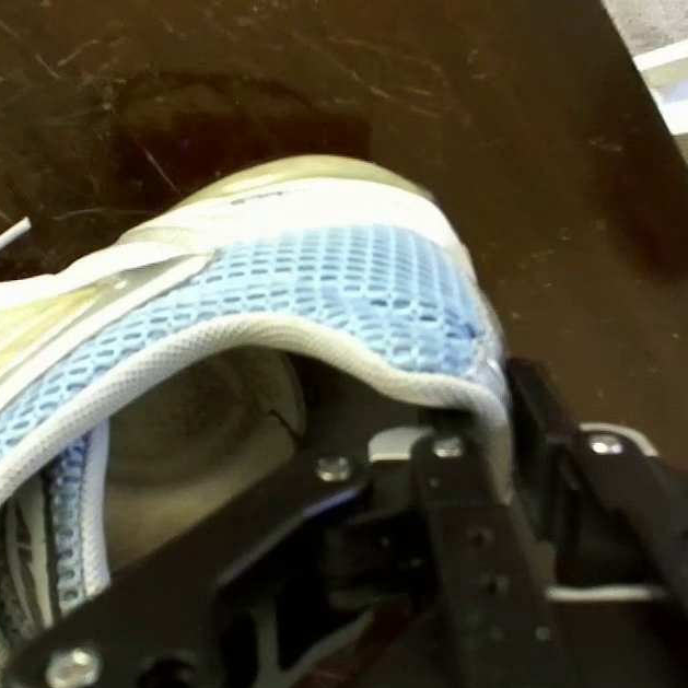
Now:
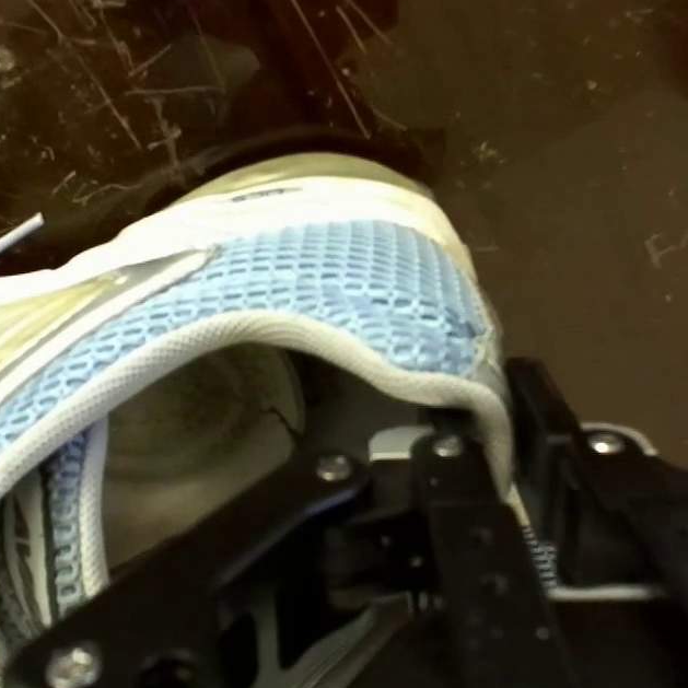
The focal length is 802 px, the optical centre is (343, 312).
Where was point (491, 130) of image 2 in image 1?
hidden
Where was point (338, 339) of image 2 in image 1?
moved
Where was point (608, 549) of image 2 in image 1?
on the gripper
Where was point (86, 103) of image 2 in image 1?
hidden
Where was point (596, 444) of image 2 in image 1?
on the gripper
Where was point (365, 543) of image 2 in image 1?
on the gripper
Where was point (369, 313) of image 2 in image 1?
moved
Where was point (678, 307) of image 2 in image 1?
hidden
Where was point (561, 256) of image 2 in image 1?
hidden
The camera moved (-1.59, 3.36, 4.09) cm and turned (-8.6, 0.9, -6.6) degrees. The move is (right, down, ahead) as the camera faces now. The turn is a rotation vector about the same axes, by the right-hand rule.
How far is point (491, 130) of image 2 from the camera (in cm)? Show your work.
Same point in image 1: hidden, so can't triangulate
Depth ~ 24.4 cm
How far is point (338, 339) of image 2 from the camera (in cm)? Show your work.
Same point in image 1: it moved, so can't triangulate
Depth ~ 14.3 cm
